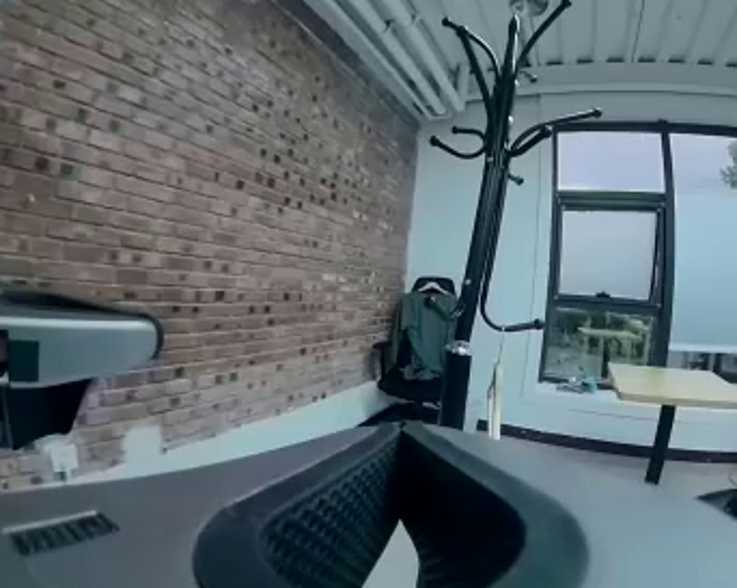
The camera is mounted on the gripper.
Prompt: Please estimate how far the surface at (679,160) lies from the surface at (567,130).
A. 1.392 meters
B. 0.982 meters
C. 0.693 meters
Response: B.

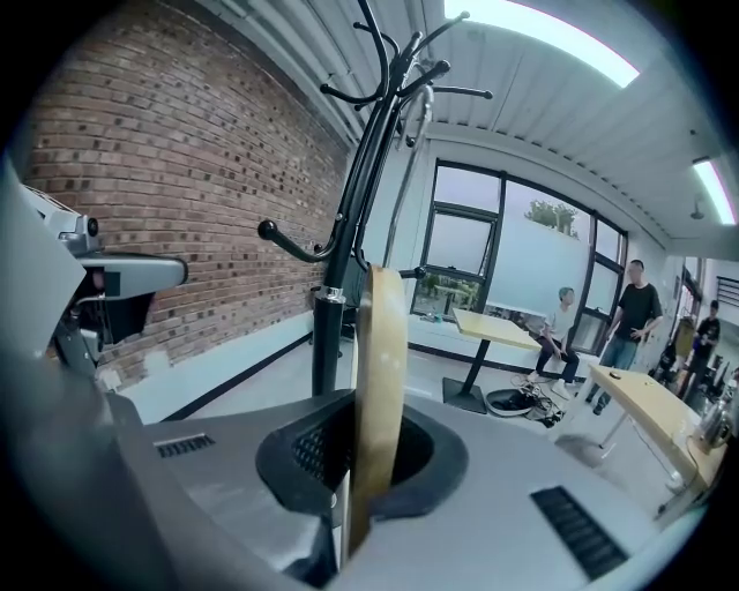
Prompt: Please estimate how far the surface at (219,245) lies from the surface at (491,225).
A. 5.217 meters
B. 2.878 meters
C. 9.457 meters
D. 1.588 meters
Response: B.

